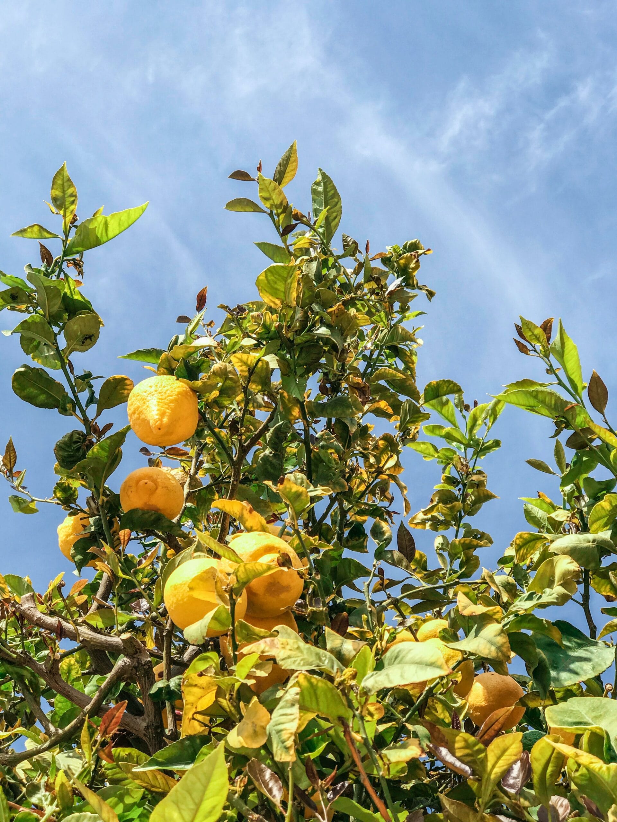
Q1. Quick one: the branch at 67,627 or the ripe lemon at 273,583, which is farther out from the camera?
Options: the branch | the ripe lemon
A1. the branch

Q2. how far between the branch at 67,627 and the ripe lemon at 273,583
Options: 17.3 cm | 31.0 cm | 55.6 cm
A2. 31.0 cm

